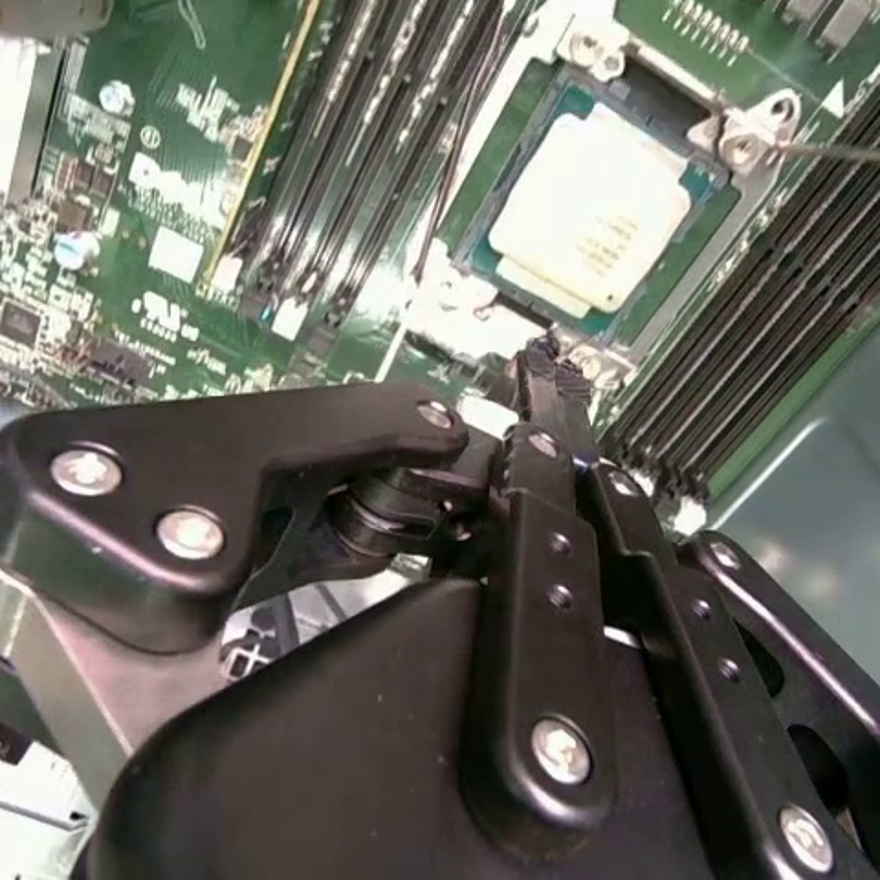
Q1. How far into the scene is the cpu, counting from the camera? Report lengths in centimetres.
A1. 18.7 centimeters.

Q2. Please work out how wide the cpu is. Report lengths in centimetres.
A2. 4.2 centimeters.

